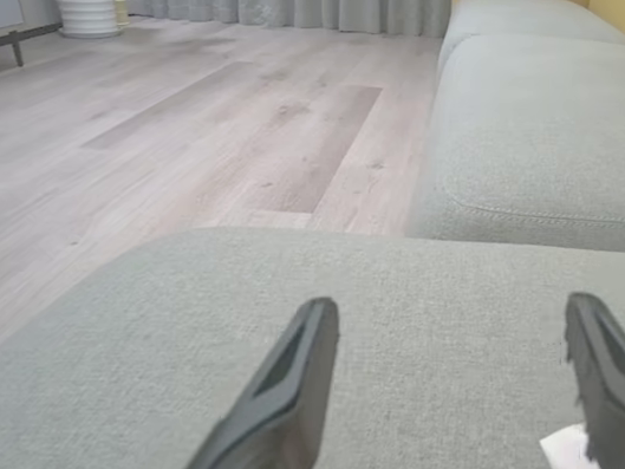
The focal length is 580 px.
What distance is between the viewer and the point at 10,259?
1.235m

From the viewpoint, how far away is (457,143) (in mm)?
739

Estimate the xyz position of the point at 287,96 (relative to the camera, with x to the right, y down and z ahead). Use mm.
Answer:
(-83, -518, 2272)

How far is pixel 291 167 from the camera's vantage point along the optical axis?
162.0 centimetres

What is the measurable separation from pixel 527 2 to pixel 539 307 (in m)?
2.197

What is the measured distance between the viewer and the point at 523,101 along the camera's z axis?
83.2 centimetres

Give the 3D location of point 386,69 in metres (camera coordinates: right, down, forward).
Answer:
(0.347, -0.769, 2.712)

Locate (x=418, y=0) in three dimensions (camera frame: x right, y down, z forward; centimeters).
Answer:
(64.8, -143.6, 354.7)

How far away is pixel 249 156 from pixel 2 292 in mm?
754

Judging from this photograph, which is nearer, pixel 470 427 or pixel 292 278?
pixel 470 427

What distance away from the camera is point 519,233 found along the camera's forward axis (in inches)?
22.39

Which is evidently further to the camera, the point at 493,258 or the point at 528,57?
the point at 528,57

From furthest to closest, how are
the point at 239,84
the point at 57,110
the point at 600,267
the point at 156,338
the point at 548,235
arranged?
the point at 239,84, the point at 57,110, the point at 548,235, the point at 600,267, the point at 156,338

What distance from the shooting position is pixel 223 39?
10.962 ft

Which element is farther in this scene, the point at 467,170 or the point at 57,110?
the point at 57,110

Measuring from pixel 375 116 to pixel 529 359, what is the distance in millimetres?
1809

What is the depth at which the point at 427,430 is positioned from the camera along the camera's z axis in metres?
0.261

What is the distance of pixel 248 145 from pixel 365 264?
1.406m

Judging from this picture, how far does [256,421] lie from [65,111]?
221.3 cm

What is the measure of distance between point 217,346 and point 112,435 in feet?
0.236

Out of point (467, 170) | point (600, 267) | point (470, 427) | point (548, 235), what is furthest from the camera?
point (467, 170)

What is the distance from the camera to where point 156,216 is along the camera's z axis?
1.369 m

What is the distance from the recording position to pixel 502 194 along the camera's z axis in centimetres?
59.5
